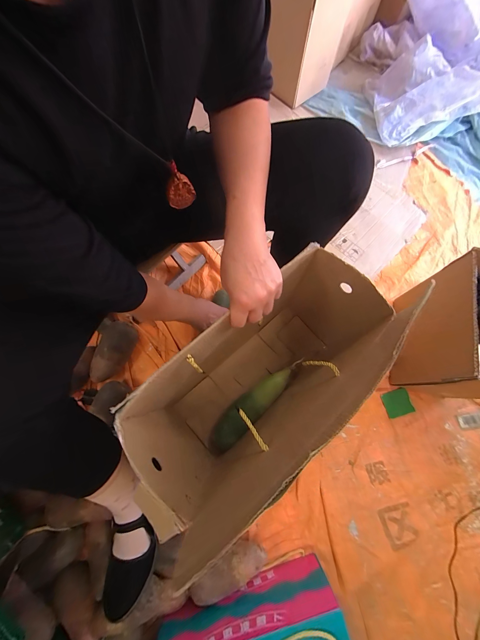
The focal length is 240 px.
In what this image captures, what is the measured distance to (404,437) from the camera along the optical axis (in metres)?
0.62

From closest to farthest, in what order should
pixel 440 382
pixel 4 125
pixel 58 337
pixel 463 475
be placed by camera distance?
1. pixel 4 125
2. pixel 58 337
3. pixel 440 382
4. pixel 463 475

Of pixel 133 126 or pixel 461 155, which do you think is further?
pixel 461 155

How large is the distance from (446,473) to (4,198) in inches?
36.67

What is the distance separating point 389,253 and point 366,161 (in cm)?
55.3

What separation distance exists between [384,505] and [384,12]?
1827 mm

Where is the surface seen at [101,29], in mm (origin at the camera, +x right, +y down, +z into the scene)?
(-87, -183, 149)

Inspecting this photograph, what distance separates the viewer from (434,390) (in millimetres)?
558

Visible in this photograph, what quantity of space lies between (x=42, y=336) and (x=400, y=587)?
88.2 centimetres

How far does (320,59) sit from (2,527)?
160.9 centimetres

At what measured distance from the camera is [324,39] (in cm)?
84.3

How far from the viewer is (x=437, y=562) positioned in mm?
538

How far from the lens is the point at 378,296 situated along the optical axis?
1.057 ft

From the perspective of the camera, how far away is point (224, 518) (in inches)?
8.20

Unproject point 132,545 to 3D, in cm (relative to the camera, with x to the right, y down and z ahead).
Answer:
(-20.2, 42.6, 44.6)

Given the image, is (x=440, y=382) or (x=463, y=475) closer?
(x=440, y=382)

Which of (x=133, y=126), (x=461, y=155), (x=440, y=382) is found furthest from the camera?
(x=461, y=155)

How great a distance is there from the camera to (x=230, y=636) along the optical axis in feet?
1.33

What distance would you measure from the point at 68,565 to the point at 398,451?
79.7cm

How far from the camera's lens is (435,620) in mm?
503

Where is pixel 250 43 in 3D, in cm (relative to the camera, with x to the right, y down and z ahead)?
(1.0, -28.0, 24.0)

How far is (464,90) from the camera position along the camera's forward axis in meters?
0.81

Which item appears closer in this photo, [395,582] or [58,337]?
[58,337]
